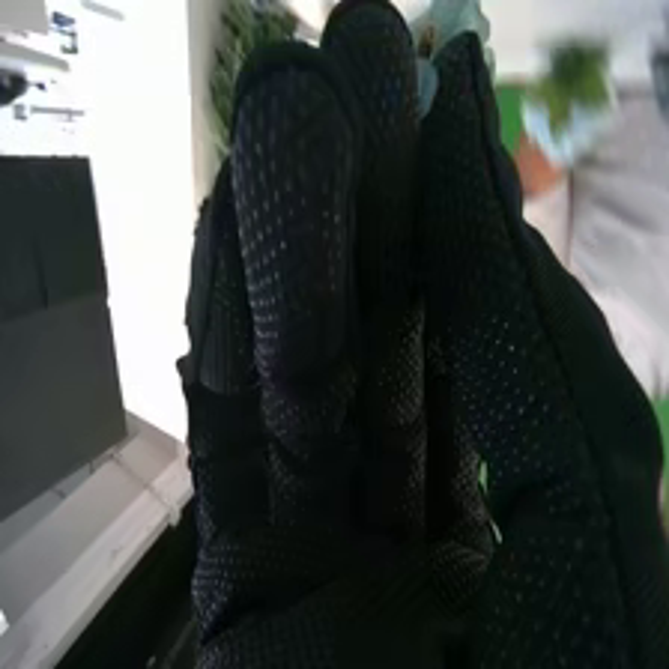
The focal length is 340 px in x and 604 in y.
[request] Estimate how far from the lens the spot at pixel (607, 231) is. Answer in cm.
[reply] 58 centimetres
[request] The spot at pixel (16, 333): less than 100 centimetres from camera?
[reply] yes
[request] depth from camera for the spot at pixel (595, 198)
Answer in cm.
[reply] 57 centimetres
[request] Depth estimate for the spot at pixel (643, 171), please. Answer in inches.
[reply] 21 inches
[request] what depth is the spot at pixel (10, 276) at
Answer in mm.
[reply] 605 millimetres
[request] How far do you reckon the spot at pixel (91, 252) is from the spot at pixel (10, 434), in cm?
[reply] 24 centimetres
